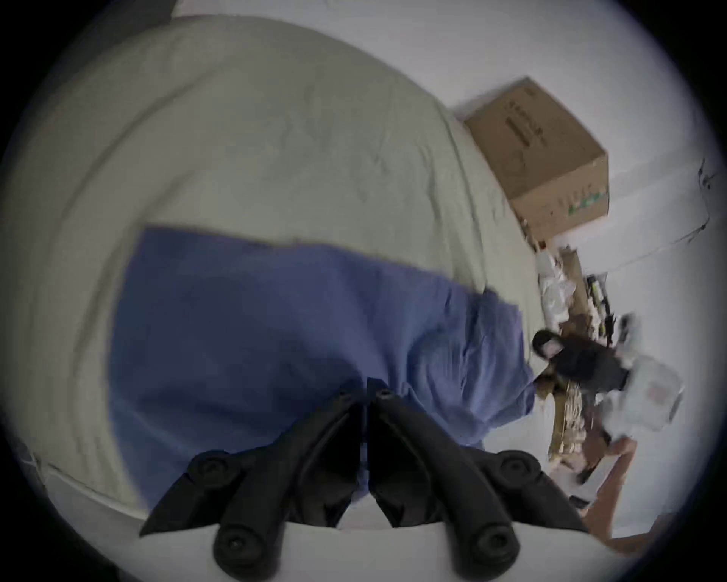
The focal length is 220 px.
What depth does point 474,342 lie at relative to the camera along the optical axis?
18.4 cm

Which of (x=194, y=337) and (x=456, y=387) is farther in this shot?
(x=456, y=387)

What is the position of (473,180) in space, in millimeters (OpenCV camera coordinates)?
(261, -266, 425)

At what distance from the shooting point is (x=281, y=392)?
0.330ft

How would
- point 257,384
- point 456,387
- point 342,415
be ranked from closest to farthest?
point 342,415, point 257,384, point 456,387

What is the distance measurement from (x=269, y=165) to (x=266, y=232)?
0.063 m

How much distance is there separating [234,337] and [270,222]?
0.253 feet

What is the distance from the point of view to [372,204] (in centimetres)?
19.0

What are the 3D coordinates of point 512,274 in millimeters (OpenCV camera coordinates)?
(312, -36, 382)

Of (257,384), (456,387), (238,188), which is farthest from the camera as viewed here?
(456,387)

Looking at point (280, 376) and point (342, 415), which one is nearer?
point (342, 415)

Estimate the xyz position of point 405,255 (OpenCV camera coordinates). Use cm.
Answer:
(3.8, -3.3, 19.3)

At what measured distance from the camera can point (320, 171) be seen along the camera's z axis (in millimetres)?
166

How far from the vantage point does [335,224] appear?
159 mm

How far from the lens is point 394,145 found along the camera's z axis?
0.836ft

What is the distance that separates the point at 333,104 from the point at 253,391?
0.323 metres

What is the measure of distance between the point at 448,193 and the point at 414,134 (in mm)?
136

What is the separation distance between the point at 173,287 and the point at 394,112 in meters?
0.431

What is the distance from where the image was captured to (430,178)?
27.9 cm

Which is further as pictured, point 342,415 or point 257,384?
point 257,384

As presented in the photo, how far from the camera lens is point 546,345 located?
0.567 feet

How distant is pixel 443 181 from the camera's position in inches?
11.96
